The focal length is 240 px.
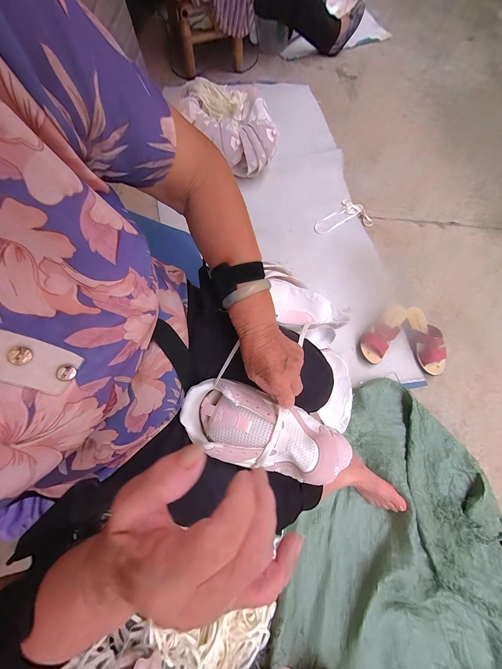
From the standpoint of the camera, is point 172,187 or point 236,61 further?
point 236,61

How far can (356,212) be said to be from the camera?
95.7cm

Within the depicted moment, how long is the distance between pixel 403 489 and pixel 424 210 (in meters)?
1.009

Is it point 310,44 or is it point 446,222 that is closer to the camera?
point 446,222

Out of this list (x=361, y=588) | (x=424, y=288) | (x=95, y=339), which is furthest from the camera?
(x=424, y=288)

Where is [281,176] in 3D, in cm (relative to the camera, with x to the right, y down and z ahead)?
(13.0, -68.1, 102.2)

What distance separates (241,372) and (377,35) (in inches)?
78.82

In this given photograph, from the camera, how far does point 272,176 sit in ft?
3.347

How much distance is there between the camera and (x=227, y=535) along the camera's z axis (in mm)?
112

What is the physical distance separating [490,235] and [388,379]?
75.6 centimetres

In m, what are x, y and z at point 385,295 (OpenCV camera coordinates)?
(0.477, -0.137, 0.844)

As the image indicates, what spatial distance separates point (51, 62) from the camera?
135 millimetres

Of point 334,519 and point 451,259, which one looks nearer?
point 334,519

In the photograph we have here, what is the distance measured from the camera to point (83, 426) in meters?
0.212

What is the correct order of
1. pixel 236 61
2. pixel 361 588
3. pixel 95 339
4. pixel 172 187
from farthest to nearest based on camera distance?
pixel 236 61
pixel 361 588
pixel 172 187
pixel 95 339

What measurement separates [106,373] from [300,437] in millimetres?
239

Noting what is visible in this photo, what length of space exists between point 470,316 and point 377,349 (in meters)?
0.400

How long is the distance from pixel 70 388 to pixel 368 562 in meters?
0.811

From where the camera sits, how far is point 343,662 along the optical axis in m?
0.540

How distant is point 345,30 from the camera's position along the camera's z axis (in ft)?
3.654

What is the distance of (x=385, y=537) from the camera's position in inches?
24.54

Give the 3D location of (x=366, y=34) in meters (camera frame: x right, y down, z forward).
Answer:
(0.644, -1.680, 1.333)

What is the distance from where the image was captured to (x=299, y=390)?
308 mm
